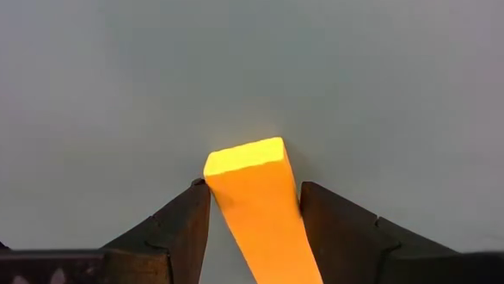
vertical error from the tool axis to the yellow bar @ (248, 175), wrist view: Up 1.2 centimeters
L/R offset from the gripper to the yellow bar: Left 0.4 centimeters
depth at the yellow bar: 9.6 centimeters
